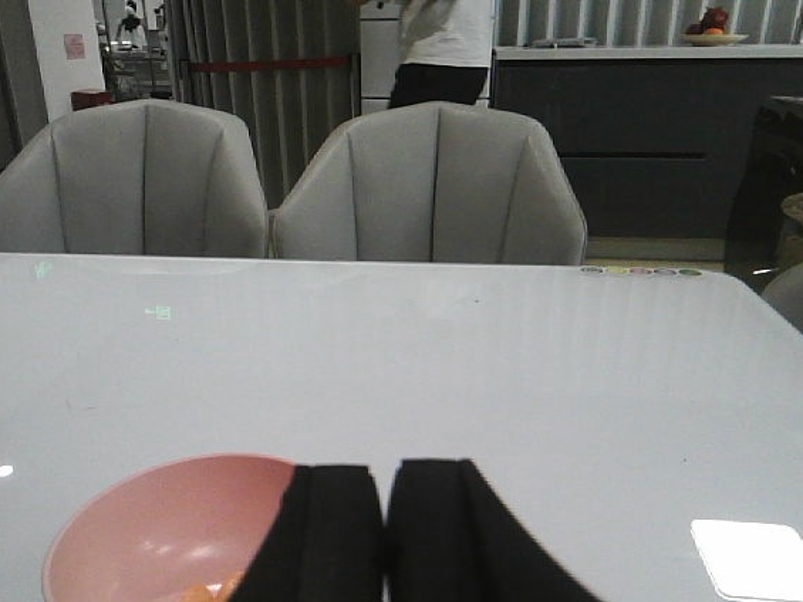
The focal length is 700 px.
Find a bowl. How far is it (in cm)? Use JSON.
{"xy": [188, 521], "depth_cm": 37.6}
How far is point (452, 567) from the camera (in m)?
0.089
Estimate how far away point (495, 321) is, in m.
0.705
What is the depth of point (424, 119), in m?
1.162
